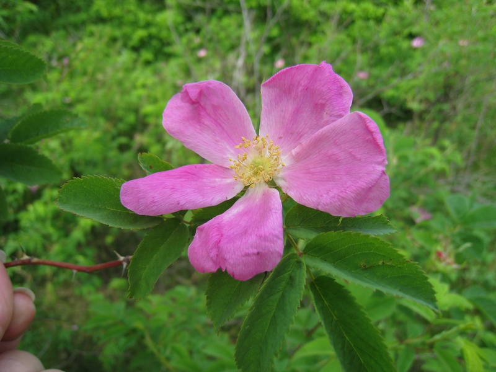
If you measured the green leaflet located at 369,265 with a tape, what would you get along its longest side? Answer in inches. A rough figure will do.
About 1 inch
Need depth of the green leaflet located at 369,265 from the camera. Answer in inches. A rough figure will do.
About 3 inches
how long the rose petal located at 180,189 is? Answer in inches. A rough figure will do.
About 1 inch
